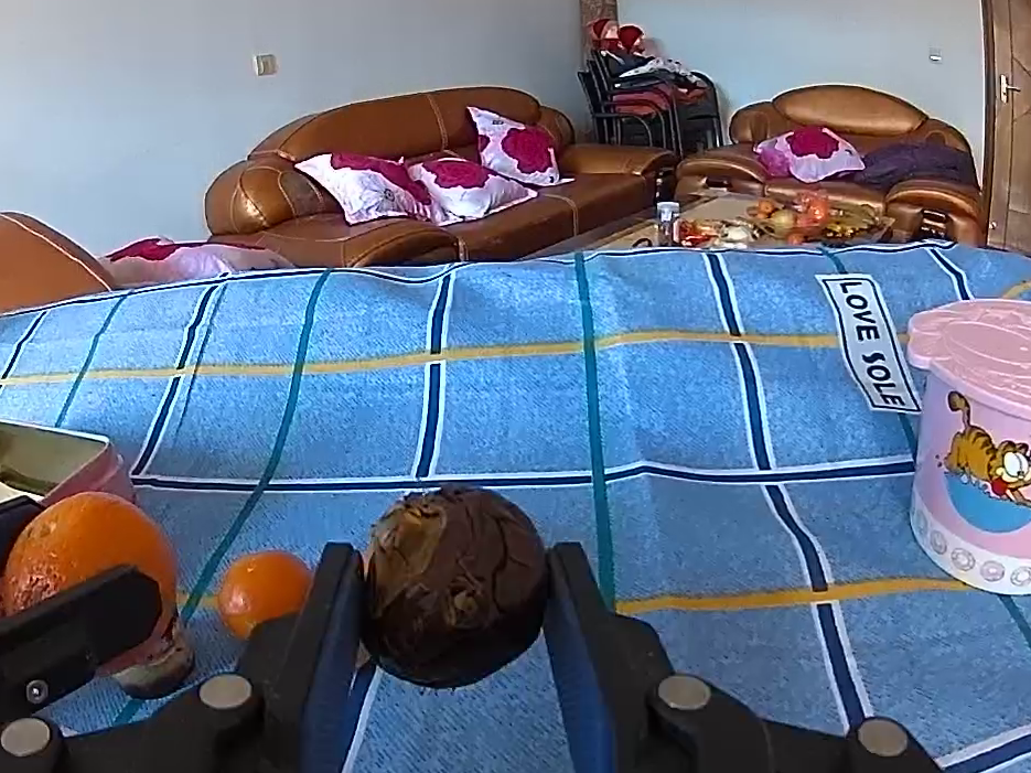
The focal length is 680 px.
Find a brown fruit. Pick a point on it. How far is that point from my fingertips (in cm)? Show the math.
Where the fingertips would meet: at (451, 574), depth ≈ 12.9 cm
Brown fruit: at (457, 586), depth ≈ 10.4 cm
Ahead = object depth - fingertip depth = 10.4 - 12.9 = -2.5 cm
Right of the fingertips ≈ 0.1 cm
Down from the fingertips ≈ -0.5 cm
Total distance = √(ahead² + right² + down²) = √((-2.5)² + 0.1² + (-0.5)²) = 2.6 cm
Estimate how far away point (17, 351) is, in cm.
42.1
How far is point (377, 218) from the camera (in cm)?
222.1
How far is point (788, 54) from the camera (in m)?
3.22
